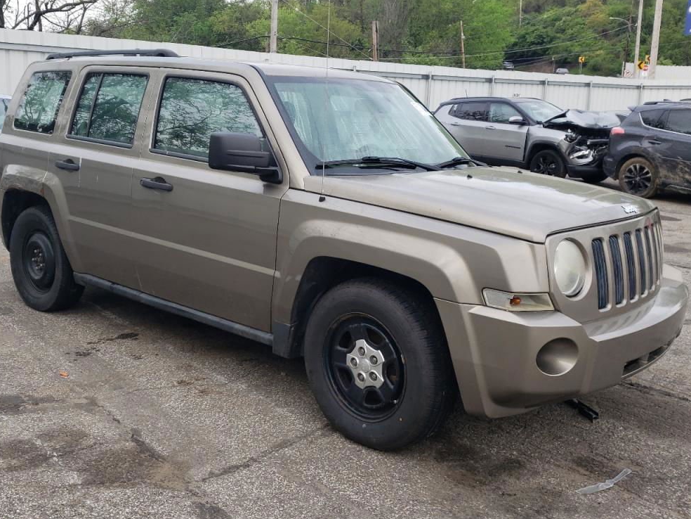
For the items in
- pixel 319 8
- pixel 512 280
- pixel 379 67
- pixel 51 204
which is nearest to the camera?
pixel 512 280

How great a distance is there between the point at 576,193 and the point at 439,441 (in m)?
1.45

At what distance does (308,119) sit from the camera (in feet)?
14.5

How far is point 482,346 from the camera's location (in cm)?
342

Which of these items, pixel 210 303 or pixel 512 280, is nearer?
pixel 512 280

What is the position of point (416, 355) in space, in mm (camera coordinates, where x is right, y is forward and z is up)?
(316, 3579, -429)

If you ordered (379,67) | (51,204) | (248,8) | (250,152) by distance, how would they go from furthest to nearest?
(248,8) → (379,67) → (51,204) → (250,152)

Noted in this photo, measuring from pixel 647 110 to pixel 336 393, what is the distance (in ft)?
37.9

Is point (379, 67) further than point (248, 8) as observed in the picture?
No

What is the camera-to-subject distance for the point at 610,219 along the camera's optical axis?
3796mm

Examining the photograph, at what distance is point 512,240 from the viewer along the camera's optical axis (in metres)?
3.43

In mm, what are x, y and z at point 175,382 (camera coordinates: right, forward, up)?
(-1012, 4712, -735)

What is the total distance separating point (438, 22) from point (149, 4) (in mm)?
25911

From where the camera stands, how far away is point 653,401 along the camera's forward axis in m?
4.72

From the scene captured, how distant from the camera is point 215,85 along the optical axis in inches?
183

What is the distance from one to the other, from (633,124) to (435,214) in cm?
1132

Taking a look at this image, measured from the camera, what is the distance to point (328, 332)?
13.0ft

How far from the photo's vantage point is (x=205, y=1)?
75547mm

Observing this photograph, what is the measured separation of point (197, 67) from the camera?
15.6ft

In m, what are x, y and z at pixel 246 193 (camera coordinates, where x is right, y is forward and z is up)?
(-0.54, 4.33, 0.36)

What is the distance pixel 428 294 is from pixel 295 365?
169 centimetres

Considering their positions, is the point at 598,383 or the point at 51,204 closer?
the point at 598,383

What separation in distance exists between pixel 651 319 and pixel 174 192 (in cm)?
269
